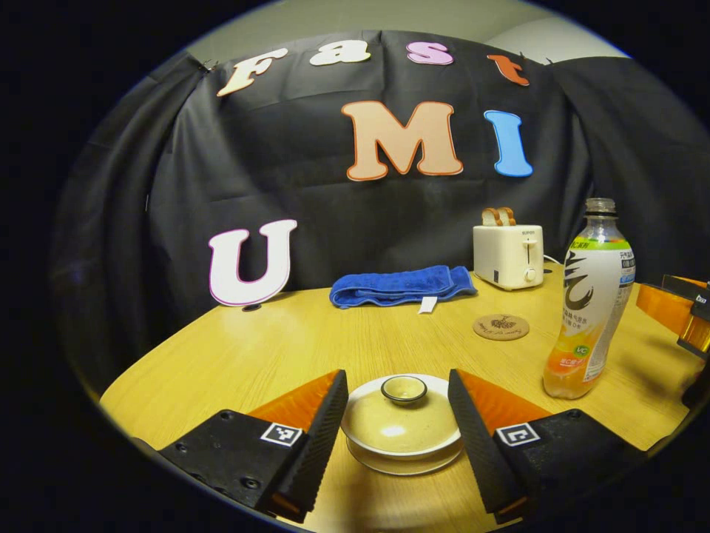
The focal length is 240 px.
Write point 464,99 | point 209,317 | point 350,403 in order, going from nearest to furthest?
point 350,403
point 209,317
point 464,99

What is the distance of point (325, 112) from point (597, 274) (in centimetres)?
84.9

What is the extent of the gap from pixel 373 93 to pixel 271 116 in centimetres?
36.9

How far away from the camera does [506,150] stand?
62.5cm

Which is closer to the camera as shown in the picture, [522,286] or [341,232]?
[522,286]

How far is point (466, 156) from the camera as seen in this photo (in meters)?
0.650

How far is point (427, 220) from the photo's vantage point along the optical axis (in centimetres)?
72.4

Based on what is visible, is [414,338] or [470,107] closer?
[414,338]

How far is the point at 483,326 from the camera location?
341 millimetres

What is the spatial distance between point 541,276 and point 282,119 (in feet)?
3.237

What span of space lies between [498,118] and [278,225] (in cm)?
91.4

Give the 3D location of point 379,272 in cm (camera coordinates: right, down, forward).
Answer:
(8.0, 2.1, 78.8)

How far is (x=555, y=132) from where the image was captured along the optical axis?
56.0cm

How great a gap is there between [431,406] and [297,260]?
725mm

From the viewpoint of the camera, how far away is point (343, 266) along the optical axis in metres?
0.790

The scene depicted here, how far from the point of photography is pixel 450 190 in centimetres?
68.5

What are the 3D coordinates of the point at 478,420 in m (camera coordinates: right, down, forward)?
(0.048, 0.074, 0.069)

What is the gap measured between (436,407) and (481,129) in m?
0.909

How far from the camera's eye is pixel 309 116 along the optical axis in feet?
2.120

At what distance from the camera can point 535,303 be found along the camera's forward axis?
0.387 metres

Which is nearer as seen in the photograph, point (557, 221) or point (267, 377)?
point (267, 377)

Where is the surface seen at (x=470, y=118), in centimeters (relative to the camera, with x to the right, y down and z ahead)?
(37.0, -60.3, 60.8)

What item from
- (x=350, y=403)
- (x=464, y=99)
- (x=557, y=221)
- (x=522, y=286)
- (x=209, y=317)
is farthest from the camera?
(x=557, y=221)
